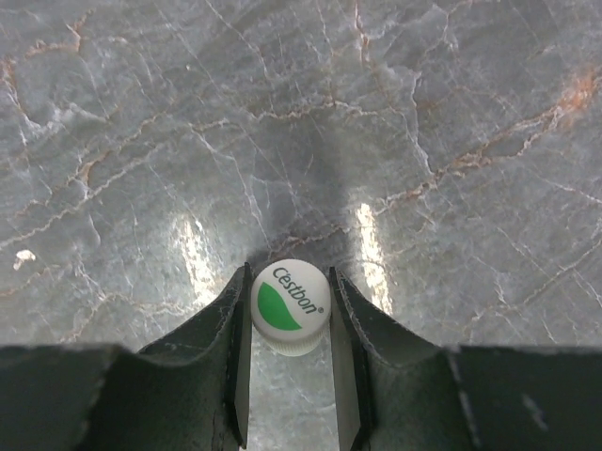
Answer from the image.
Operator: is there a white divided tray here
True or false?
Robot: False.
Operator: In this image, is pixel (432,324) over 10 cm away from the camera? True or false?
Robot: True.
